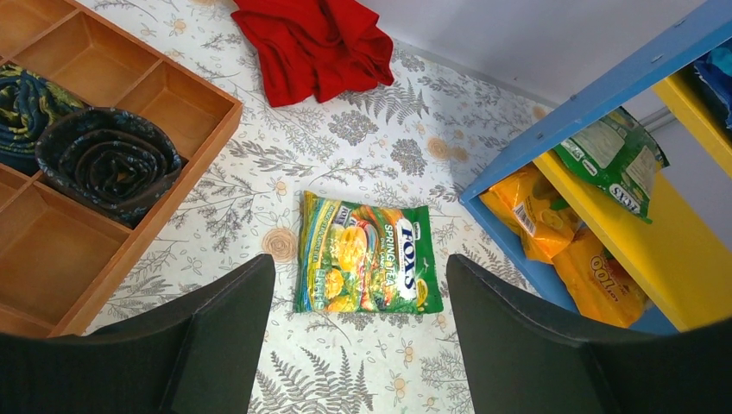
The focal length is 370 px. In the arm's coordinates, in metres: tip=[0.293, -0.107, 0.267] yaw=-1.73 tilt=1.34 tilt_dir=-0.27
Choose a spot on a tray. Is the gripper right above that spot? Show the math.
Tray: at (53, 260)
Going straight down, the gripper lands at: (253, 331)
Gap right in the image ≈ -0.173 m
Gap up in the image ≈ 0.048 m
Image right, in the arm's axes = (cos(yaw), sin(yaw)) = (cos(-1.73), sin(-1.73)) = (-0.159, -0.987)
Image up, in the arm's axes = (-sin(yaw), cos(yaw)) = (0.987, -0.159)
Move = gap right × image right + gap up × image up = -0.173 × (-0.159, -0.987) + 0.048 × (0.987, -0.159) = (0.075, 0.163) m
Target = tip + move = (0.293, -0.107) + (0.075, 0.163) = (0.368, 0.056) m
Distance to move = √(0.075² + 0.163²) = 0.179 m
Lined up (within 0.02 m)? 0.179 ≥ 0.02, so no
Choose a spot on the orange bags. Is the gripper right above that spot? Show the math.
Orange bags: at (535, 208)
Going straight down, the gripper lands at: (253, 331)
Gap right in the image ≈ 0.340 m
Gap up in the image ≈ 0.169 m
Image right, in the arm's axes = (cos(yaw), sin(yaw)) = (cos(-1.73), sin(-1.73)) = (-0.159, -0.987)
Image up, in the arm's axes = (-sin(yaw), cos(yaw)) = (0.987, -0.159)
Move = gap right × image right + gap up × image up = 0.340 × (-0.159, -0.987) + 0.169 × (0.987, -0.159) = (0.113, -0.362) m
Target = tip + move = (0.293, -0.107) + (0.113, -0.362) = (0.406, -0.469) m
Distance to move = √(0.113² + (-0.362)²) = 0.379 m
Lined up (within 0.02 m)? 0.379 ≥ 0.02, so no
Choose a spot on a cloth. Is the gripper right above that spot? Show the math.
Cloth: at (315, 44)
Going straight down, the gripper lands at: (253, 331)
Gap right in the image ≈ 0.027 m
Gap up in the image ≈ 0.356 m
Image right, in the arm's axes = (cos(yaw), sin(yaw)) = (cos(-1.73), sin(-1.73)) = (-0.159, -0.987)
Image up, in the arm's axes = (-sin(yaw), cos(yaw)) = (0.987, -0.159)
Move = gap right × image right + gap up × image up = 0.027 × (-0.159, -0.987) + 0.356 × (0.987, -0.159) = (0.347, -0.083) m
Target = tip + move = (0.293, -0.107) + (0.347, -0.083) = (0.640, -0.190) m
Distance to move = √(0.347² + (-0.083)²) = 0.357 m
Lined up (within 0.02 m)? 0.357 ≥ 0.02, so no
